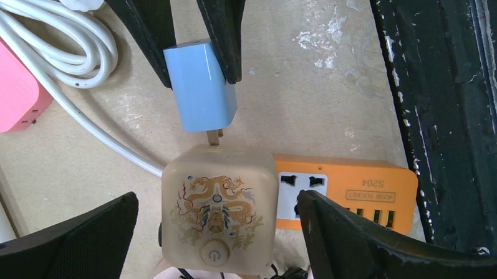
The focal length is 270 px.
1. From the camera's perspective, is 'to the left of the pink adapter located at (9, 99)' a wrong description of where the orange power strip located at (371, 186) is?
yes
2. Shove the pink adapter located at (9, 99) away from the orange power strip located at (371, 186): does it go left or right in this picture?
left
